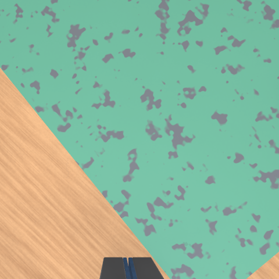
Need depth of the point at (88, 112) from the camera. Maybe 14.8 cm.
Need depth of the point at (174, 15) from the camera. Maybe 15.2 cm.
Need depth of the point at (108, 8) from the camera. Maybe 15.2 cm.
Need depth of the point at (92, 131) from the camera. Maybe 14.7 cm.
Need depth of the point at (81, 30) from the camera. Maybe 15.1 cm.
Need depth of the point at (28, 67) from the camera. Maybe 14.9 cm.
